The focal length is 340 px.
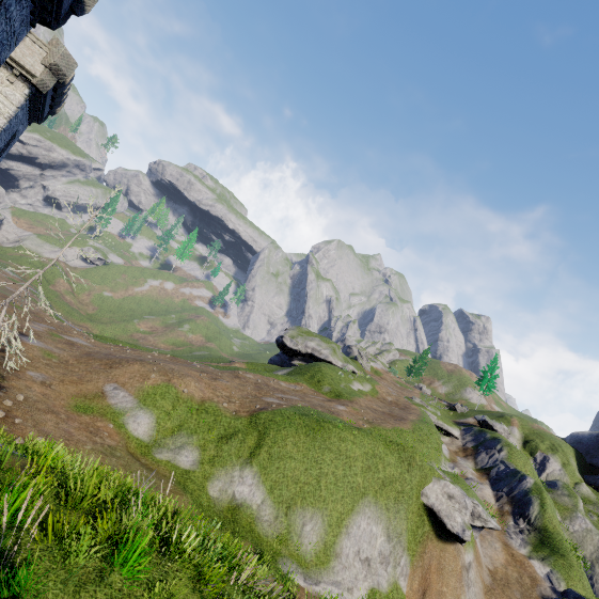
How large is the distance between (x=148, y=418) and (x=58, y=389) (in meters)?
4.59

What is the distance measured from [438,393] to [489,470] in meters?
40.3

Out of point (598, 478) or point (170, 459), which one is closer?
point (170, 459)

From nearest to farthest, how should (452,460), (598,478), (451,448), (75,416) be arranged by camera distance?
(75,416) < (452,460) < (451,448) < (598,478)

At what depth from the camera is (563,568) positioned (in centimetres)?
2253

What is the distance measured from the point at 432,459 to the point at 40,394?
2797cm

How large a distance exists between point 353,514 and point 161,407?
1231 cm

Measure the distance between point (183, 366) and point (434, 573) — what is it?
811 inches

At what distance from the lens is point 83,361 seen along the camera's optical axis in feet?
68.7

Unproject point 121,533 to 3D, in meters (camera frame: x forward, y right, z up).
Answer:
(6.57, -3.49, -4.60)

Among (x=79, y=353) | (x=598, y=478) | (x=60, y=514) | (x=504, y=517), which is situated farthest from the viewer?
(x=598, y=478)

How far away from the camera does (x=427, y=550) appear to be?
18.7 m

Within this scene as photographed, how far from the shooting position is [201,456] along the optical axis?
18.2m

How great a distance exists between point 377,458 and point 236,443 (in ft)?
28.4

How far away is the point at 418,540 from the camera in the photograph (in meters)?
19.0

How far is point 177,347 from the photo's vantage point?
2944 inches

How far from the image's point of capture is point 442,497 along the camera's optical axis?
65.1ft

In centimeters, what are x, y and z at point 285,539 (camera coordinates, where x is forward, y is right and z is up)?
(1569, -64, -1139)

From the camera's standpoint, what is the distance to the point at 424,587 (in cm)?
1771

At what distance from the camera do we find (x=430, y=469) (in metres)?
21.5

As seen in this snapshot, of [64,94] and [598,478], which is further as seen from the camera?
[598,478]

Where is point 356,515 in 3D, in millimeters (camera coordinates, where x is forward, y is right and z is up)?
(18283, 3132, -11919)

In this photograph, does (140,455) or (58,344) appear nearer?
(140,455)
